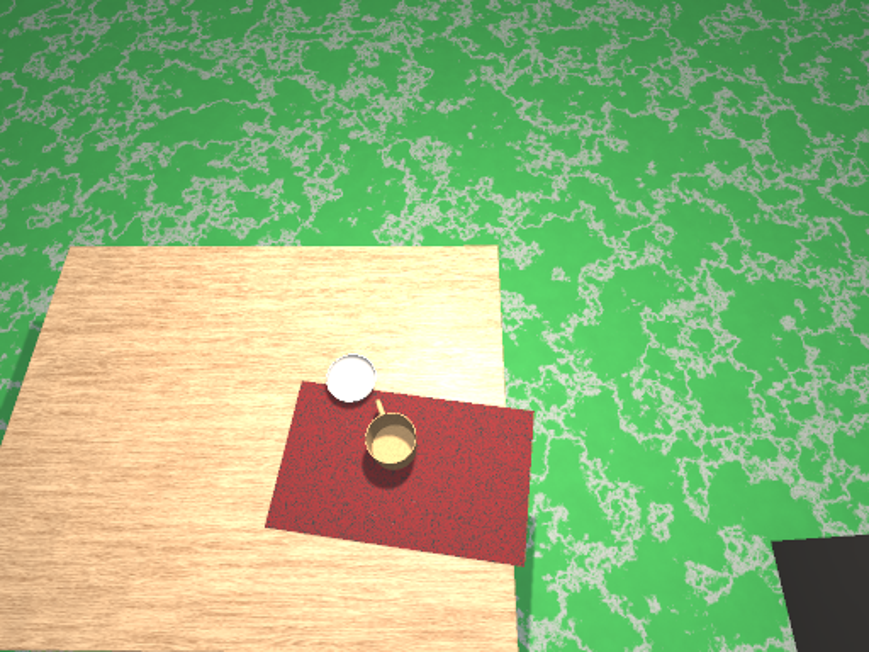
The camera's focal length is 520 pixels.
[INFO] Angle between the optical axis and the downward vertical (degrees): 24
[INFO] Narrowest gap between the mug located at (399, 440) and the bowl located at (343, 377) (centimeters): 3.0
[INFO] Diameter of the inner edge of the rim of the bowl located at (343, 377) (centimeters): 10.0
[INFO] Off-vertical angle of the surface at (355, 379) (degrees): 89
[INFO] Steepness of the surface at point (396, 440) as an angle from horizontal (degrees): 0
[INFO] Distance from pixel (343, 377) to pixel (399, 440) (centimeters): 18.0
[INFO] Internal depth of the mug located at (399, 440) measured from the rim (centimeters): 8.3
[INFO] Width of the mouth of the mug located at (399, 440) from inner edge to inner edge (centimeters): 9.2
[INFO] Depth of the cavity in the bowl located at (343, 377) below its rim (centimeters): 2.9
